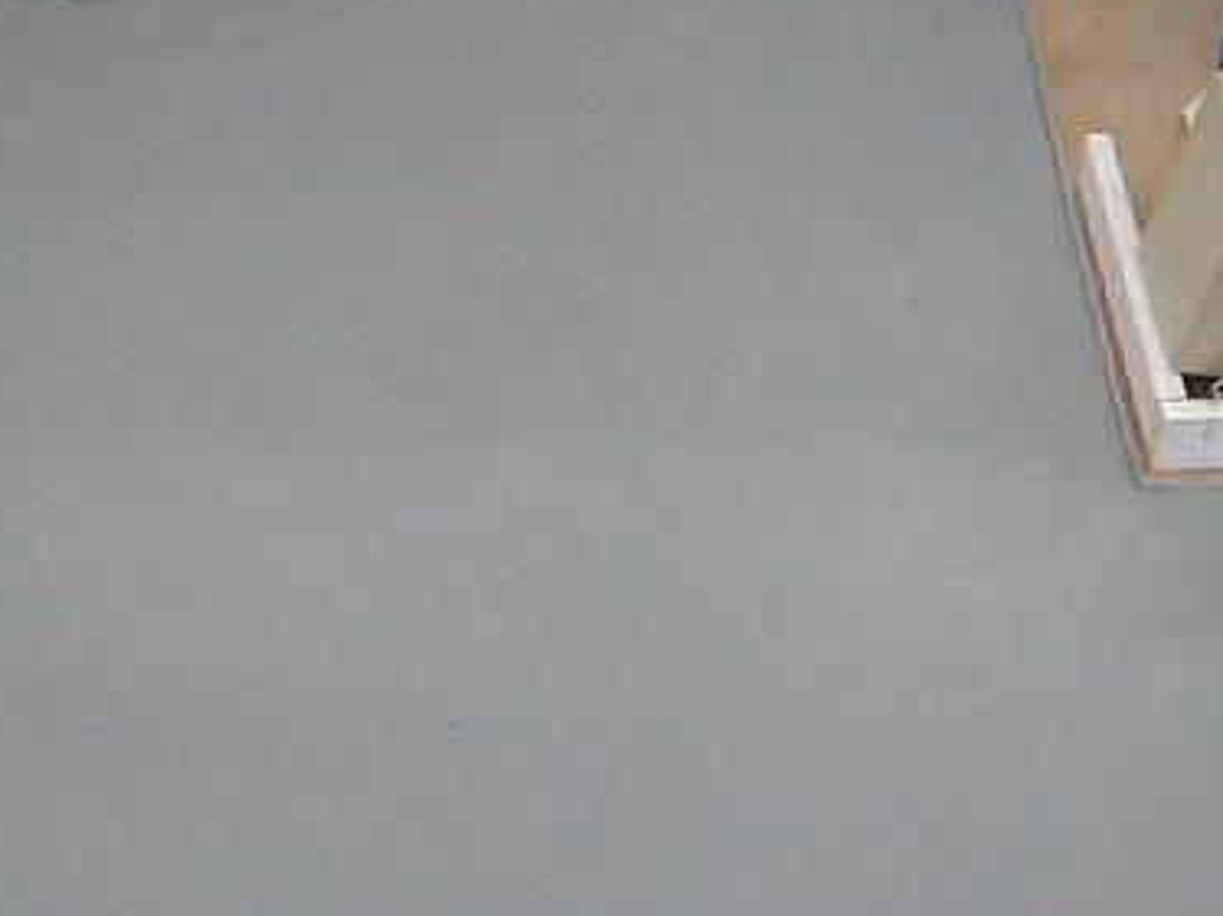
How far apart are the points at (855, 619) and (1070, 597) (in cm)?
22.7
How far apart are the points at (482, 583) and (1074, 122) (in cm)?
110.9
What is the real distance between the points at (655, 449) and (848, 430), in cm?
22.6
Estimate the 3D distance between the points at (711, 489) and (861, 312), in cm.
35.1
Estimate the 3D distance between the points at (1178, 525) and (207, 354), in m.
1.184
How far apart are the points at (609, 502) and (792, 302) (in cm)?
42.2
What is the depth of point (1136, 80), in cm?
231.1
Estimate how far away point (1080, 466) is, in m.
1.818
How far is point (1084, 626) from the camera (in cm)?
165.9
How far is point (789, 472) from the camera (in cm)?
184.0
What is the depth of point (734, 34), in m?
2.481
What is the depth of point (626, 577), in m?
1.724
